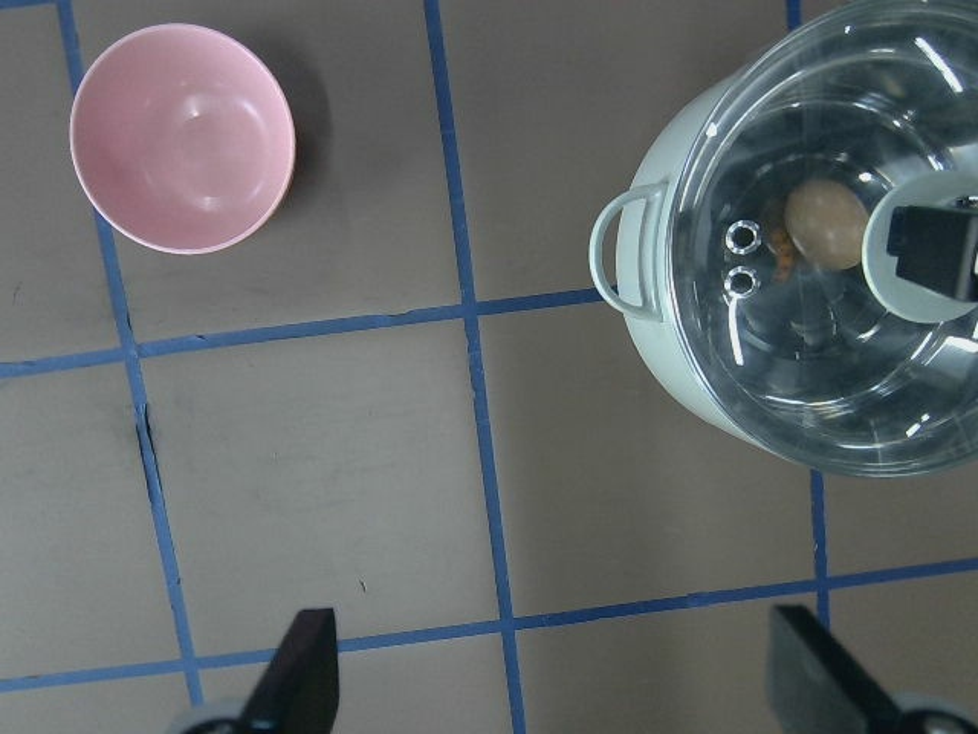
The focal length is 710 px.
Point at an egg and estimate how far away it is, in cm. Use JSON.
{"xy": [827, 217], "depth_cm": 41.8}
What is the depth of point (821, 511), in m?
0.526
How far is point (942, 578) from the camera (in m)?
0.535
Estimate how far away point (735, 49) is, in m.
0.478
